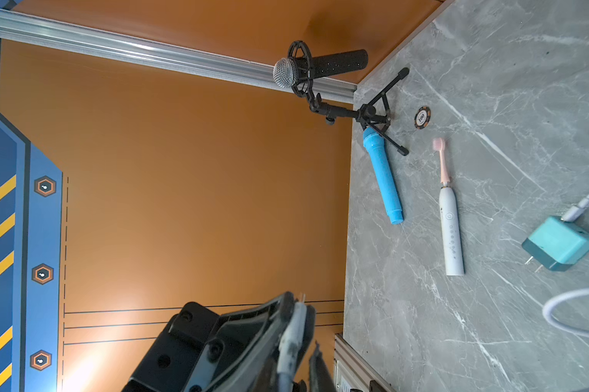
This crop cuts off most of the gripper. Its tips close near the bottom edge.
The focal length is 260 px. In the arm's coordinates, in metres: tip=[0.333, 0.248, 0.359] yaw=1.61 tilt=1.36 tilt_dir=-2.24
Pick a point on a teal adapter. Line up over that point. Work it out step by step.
Teal adapter: pixel (559, 241)
Spot straight below the gripper: (295, 371)
Error right in the picture ~ -0.088 m, ignoring height (the point only appears right of the landing spot because of the viewpoint)
Error up in the picture ~ 0.075 m
Picture right, in the arm's axes = (cos(yaw), sin(yaw)) = (cos(1.61), sin(1.61)) = (-0.039, 0.999)
Picture up, in the arm's axes = (-sin(yaw), cos(yaw)) = (-0.999, -0.039)
Move = error right * picture right + error up * picture up = -0.088 * (-0.039, 0.999) + 0.075 * (-0.999, -0.039) = (-0.071, -0.091) m
Goal = tip + move = (0.333, 0.248) + (-0.071, -0.091) = (0.262, 0.157) m
Length of the move = sqrt((-0.071)**2 + (-0.091)**2) = 0.115 m
Lined up to begin with (within 0.02 m)? 0.115 >= 0.02, so no
